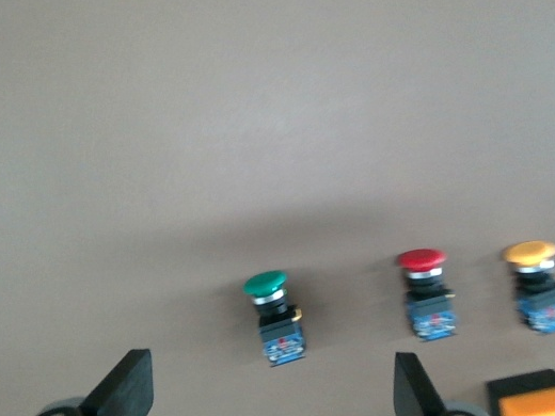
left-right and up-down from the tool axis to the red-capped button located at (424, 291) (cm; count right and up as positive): (12.0, -3.5)
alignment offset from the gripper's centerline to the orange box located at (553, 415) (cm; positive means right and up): (22.4, -13.3)
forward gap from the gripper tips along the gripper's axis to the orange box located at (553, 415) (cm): 16.7
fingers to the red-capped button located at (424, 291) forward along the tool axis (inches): 8.0
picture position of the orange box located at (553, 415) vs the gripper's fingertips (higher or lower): lower
